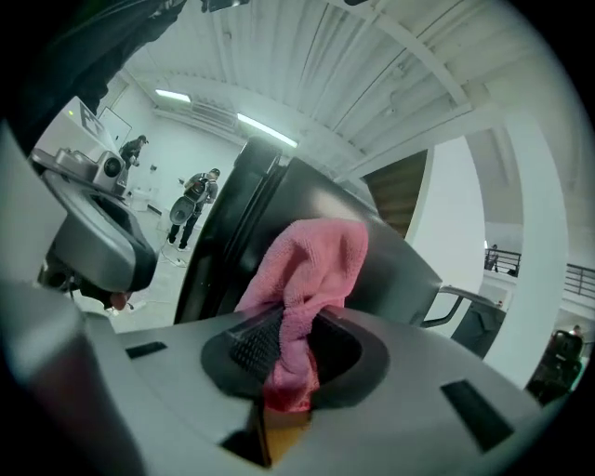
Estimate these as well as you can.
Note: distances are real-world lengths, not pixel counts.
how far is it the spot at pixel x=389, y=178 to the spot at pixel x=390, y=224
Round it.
0.9 m
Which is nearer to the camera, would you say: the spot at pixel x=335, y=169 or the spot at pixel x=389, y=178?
The spot at pixel x=389, y=178
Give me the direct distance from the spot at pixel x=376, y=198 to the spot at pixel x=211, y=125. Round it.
4.0 m
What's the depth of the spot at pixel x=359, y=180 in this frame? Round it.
2.5 m
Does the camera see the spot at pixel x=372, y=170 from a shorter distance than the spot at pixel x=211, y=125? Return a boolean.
True
